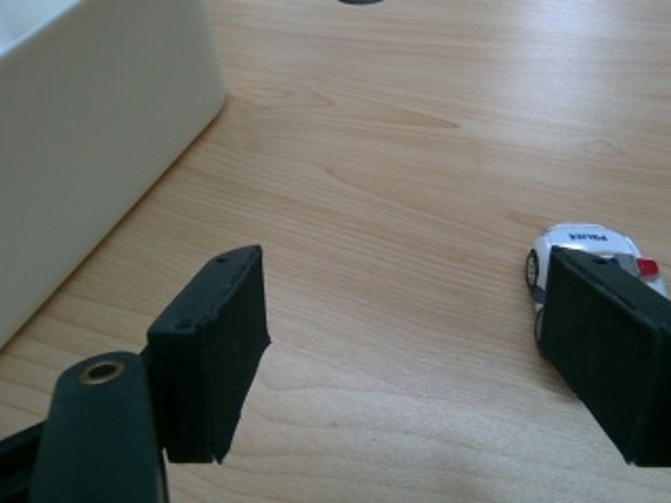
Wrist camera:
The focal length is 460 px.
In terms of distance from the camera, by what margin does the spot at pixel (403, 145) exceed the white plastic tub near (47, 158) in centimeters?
6.8
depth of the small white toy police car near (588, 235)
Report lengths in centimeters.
17.2
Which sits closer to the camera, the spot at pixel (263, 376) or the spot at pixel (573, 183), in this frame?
spot at pixel (263, 376)
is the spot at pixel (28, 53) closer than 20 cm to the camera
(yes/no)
yes
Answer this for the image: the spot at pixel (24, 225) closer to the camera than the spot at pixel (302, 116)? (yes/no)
yes
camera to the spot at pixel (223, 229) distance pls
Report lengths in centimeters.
21.6
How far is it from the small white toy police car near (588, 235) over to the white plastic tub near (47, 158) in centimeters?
20.4
